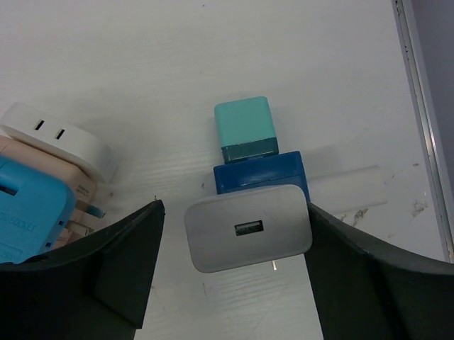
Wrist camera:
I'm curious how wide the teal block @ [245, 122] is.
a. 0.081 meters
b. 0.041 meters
b
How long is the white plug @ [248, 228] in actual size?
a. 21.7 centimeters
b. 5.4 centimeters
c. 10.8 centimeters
b
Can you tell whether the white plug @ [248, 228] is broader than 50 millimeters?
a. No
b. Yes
a
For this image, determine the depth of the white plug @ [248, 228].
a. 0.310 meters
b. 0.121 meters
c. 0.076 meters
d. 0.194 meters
b
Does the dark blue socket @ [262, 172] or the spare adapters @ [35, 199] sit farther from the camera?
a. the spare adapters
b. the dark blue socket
b
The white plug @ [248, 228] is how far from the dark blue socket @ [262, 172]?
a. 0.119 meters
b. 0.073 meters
b
